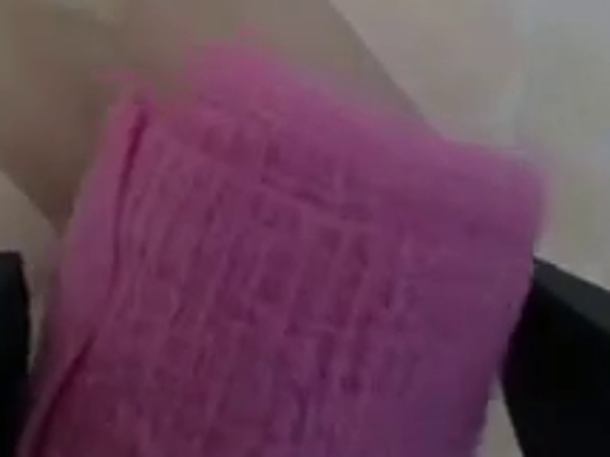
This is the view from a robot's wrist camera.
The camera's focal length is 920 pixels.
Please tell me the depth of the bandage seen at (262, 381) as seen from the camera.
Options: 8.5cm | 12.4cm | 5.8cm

8.5cm

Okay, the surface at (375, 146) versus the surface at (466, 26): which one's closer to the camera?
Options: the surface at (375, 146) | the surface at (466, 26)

the surface at (375, 146)

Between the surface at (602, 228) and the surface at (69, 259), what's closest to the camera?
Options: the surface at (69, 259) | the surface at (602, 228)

the surface at (69, 259)

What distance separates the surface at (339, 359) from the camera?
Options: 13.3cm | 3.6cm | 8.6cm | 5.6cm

8.6cm

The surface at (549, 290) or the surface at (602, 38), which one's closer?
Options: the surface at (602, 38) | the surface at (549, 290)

the surface at (549, 290)

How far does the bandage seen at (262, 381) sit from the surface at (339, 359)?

0.7cm.

